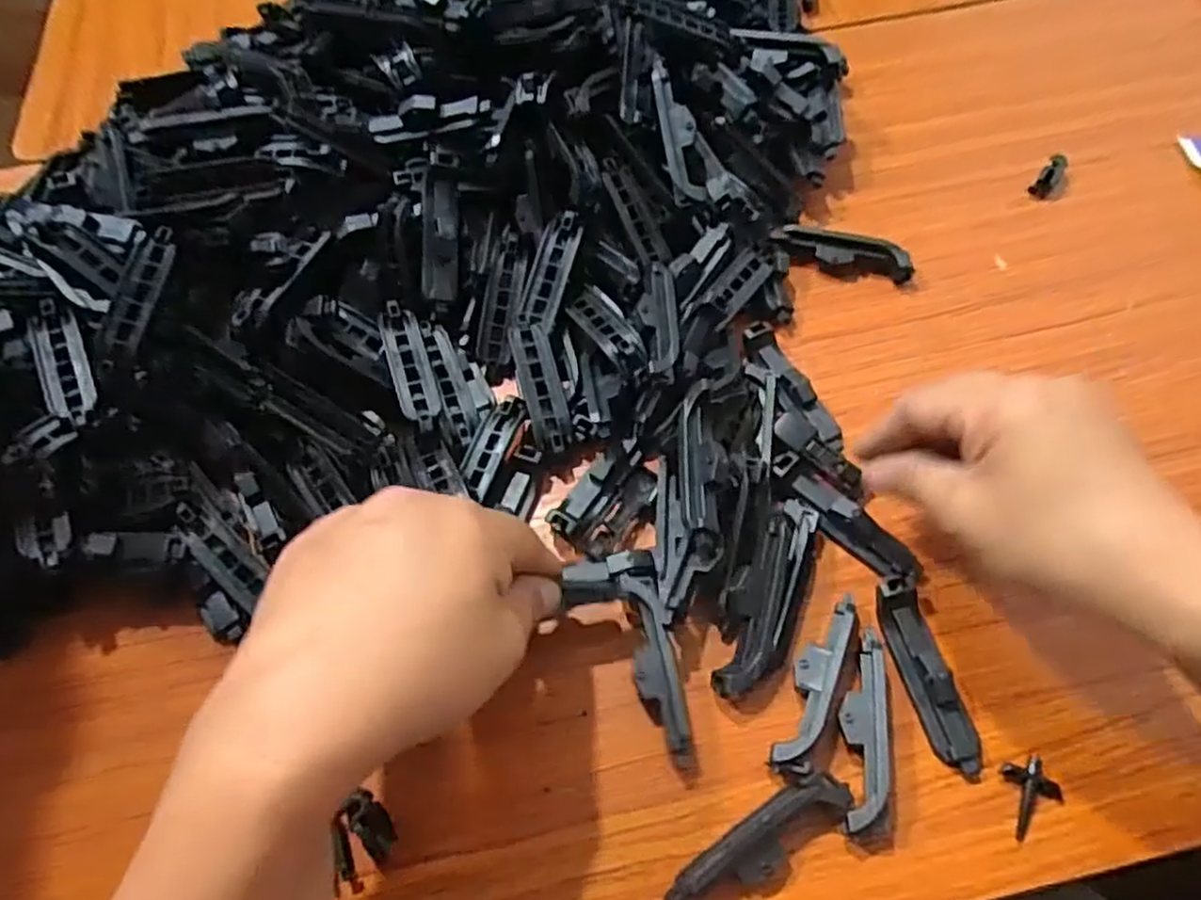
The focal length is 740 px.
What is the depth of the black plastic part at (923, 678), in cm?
29.4
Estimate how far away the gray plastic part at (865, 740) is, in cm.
28.3
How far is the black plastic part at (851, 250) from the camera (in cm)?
39.8
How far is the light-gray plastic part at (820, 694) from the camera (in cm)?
29.1
